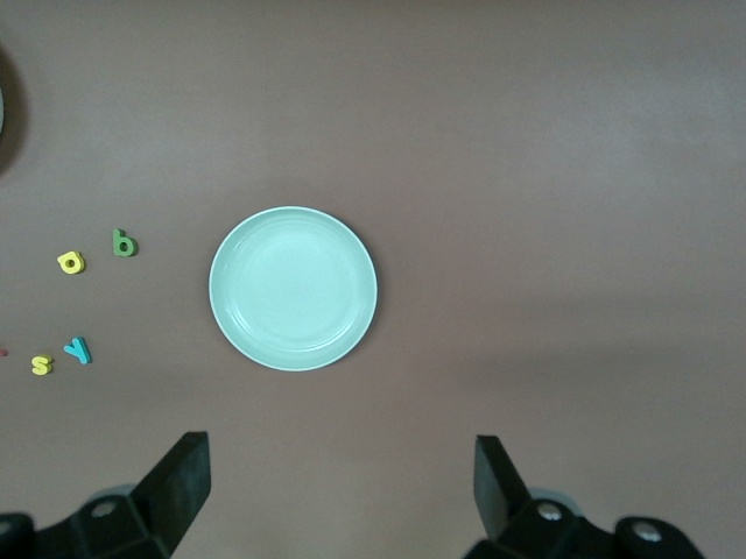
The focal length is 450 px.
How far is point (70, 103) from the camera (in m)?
0.521
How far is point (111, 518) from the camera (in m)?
0.102
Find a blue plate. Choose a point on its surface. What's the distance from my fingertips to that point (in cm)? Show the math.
Where the fingertips would meet: at (346, 445), depth ≈ 16.4 cm
Blue plate: at (294, 290), depth ≈ 55.4 cm
Forward = object depth - fingertip depth = 55.4 - 16.4 = 39.0 cm
Right of the fingertips ≈ -8.9 cm
Down from the fingertips ≈ -4.8 cm
Total distance = √(forward² + right² + down²) = √(39.0² + (-8.9)² + (-4.8)²) = 40.3 cm
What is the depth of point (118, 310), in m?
0.563
